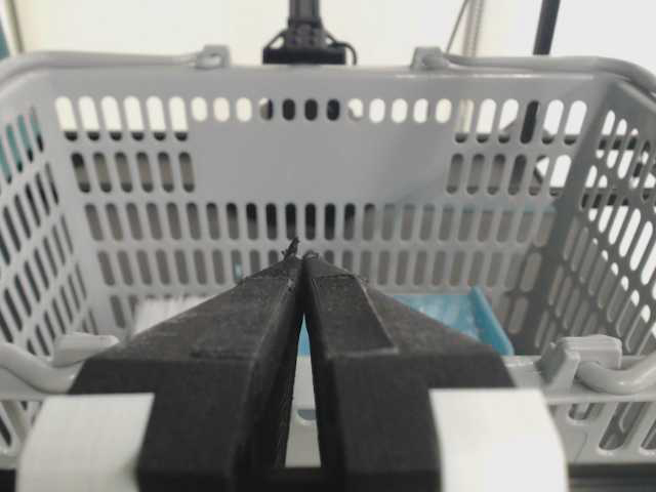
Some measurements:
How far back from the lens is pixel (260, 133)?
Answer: 458mm
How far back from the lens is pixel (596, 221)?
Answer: 483mm
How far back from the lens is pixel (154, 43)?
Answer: 1094mm
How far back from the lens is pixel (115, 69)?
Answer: 411mm
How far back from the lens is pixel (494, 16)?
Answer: 1050mm
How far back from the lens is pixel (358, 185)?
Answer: 488mm
